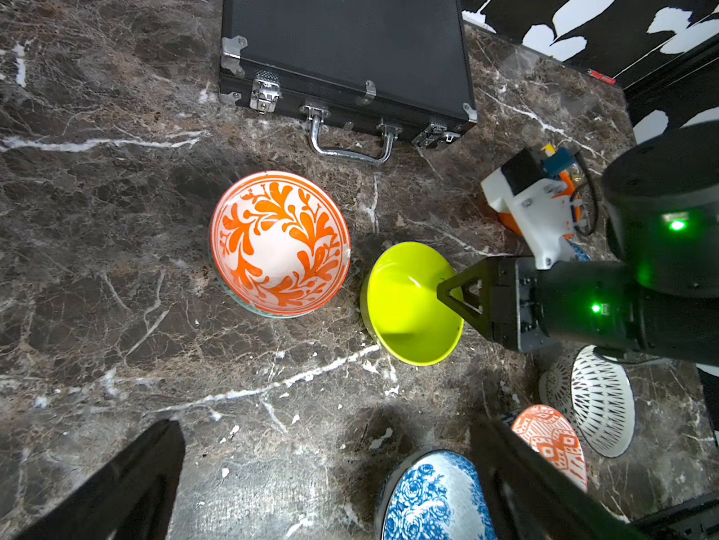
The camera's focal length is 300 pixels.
1. Give me the depth of point (524, 356). Measure in inches.
16.7 inches or so.
2. Quick check: how far is point (311, 401) from point (11, 245), in inches?
~10.8 inches
3. distance point (524, 356) and point (142, 153)
Measure in inches.
I get 19.4 inches.
4. Range to point (11, 245), in inches?
Depth: 8.1 inches.
5. From where this photo was taken, how far away is point (186, 178), in inches?
10.7 inches from the camera.
6. For this image, determine the depth of point (161, 160). Measure in inches.
That's 10.5 inches.
